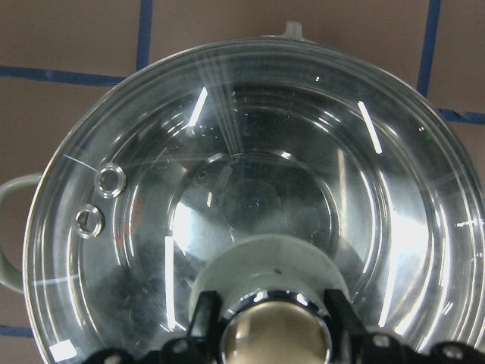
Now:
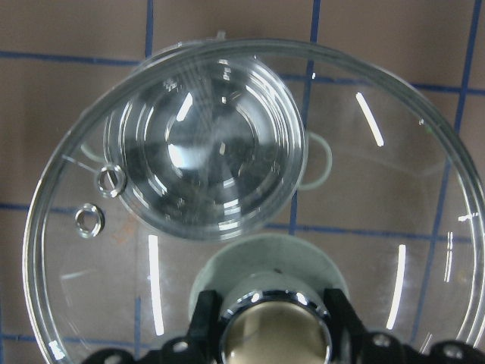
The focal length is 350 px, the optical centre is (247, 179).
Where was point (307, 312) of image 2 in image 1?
moved
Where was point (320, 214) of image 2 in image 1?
hidden
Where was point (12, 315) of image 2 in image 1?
out of view
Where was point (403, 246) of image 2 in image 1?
out of view
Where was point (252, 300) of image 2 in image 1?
moved
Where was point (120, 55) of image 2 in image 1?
[93, 70]
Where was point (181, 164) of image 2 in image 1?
hidden
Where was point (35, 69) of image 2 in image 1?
out of view
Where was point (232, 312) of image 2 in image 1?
moved
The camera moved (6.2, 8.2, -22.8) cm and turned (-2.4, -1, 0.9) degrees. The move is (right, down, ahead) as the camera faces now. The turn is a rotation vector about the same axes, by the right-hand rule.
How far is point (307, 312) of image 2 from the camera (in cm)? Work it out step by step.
In image 1: it moved, so can't triangulate
Depth by eye ≈ 12.7 cm
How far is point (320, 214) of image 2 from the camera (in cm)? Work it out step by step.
In image 1: hidden, so can't triangulate
Depth by eye ≈ 56.6 cm
